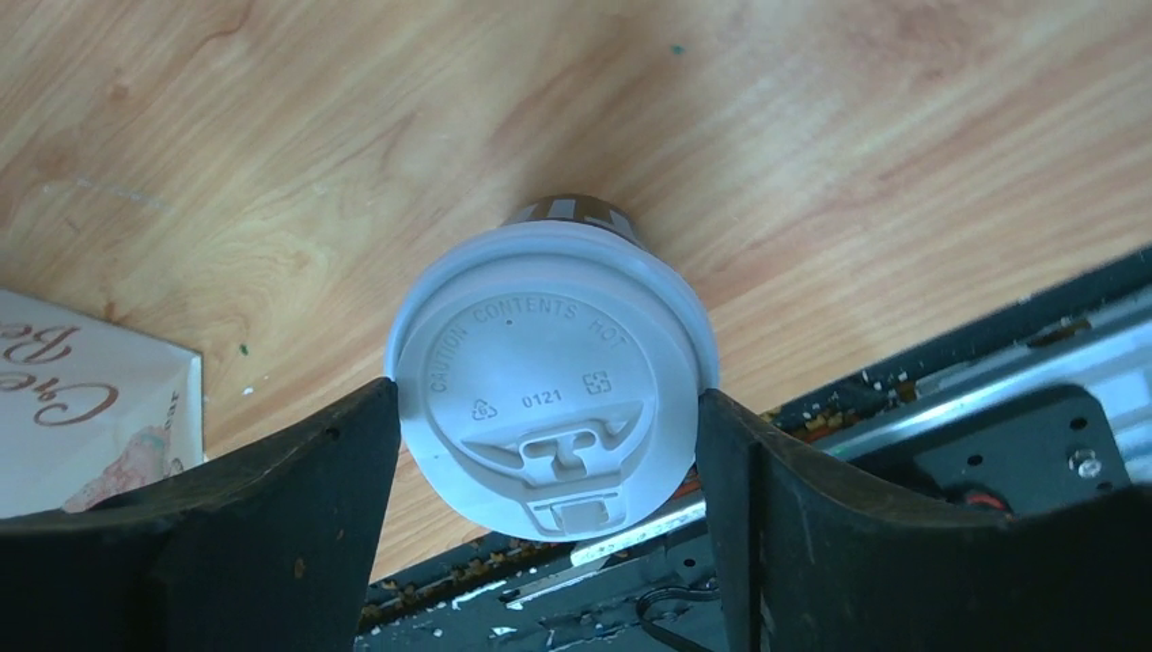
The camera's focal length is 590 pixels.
The coffee cup lid at (550, 375) or the paper bag at (82, 408), which one's closer?

The coffee cup lid is closer to the camera.

Can you estimate how far the paper bag at (82, 408) is from the coffee cup lid at (550, 375)? No need to be exact.

roughly 22 cm

I need the width of the coffee cup lid at (550, 375). No need to be exact.

8 cm or so.

